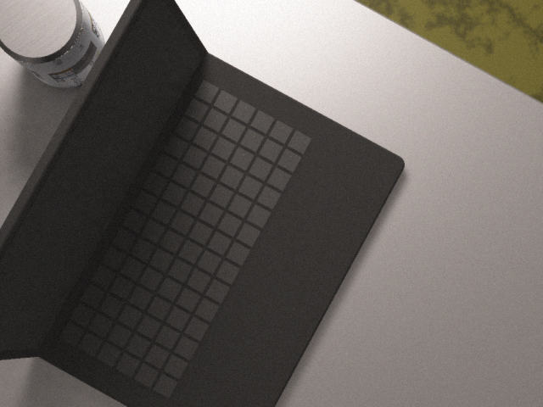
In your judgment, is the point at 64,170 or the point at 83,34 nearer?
the point at 64,170

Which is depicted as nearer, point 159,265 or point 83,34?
point 83,34

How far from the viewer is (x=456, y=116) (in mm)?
841

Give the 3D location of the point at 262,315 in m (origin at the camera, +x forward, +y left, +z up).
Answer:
(0.817, 0.008, -0.100)

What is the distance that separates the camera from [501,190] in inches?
32.95

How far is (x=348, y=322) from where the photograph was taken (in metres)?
0.829

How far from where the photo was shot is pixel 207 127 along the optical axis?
828mm

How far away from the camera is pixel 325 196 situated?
0.824m

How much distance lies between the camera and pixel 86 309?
2.680 feet

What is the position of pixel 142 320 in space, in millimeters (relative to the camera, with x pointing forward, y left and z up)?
(817, 115, -103)

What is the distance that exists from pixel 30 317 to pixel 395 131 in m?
0.360

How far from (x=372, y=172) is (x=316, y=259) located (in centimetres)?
9.3

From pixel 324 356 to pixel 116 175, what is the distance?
245 millimetres

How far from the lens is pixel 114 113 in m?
0.699

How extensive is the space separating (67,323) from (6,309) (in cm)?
12.6

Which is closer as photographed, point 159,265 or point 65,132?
point 65,132

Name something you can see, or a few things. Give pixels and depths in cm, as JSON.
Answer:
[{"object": "laptop", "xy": [184, 225], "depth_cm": 82.2}]

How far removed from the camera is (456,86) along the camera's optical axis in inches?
33.19
